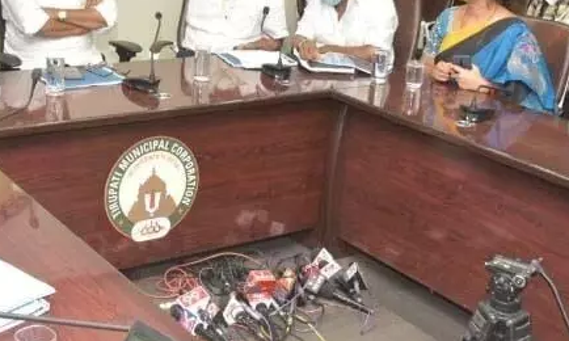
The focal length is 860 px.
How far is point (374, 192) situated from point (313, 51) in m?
0.67

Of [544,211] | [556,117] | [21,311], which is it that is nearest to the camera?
[21,311]

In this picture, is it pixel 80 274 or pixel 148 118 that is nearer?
pixel 80 274

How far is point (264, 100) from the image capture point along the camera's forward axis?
3000 millimetres

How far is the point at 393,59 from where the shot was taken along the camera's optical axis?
12.9 feet

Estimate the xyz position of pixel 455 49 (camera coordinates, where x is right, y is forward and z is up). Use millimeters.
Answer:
(669, 3463, 482)

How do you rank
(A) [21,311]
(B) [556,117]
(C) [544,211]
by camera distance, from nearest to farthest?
(A) [21,311]
(C) [544,211]
(B) [556,117]

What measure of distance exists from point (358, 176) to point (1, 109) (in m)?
1.33

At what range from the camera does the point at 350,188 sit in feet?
10.7

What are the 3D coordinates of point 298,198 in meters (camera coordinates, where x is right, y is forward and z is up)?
(0.05, 3.29, -0.10)

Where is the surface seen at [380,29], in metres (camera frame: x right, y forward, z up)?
(0.41, 3.73, 0.61)

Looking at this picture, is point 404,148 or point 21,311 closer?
point 21,311

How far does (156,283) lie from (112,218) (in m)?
0.36

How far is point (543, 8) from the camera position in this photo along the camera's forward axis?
4.52 meters

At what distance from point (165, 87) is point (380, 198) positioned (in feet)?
2.85

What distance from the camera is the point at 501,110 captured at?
312cm

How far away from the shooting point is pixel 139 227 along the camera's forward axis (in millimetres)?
2903

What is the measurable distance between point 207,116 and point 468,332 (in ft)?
5.08

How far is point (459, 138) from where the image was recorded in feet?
9.11

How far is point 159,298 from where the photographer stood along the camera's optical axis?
294cm

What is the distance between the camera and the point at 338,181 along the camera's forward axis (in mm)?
3306

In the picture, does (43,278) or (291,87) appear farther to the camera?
(291,87)

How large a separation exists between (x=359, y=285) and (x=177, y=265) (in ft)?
2.15
